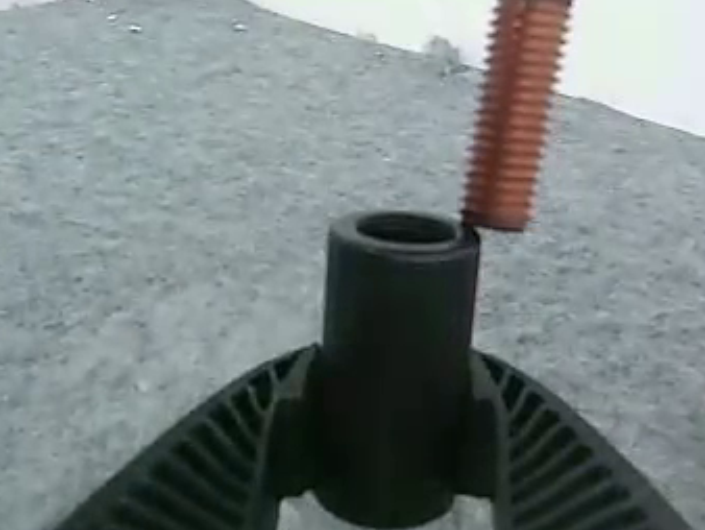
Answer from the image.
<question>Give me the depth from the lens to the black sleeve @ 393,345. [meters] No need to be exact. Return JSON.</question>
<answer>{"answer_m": 0.11}</answer>
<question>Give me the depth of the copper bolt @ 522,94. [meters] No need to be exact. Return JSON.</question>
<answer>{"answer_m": 0.11}</answer>
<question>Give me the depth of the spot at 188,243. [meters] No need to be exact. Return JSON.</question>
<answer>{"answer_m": 0.33}</answer>
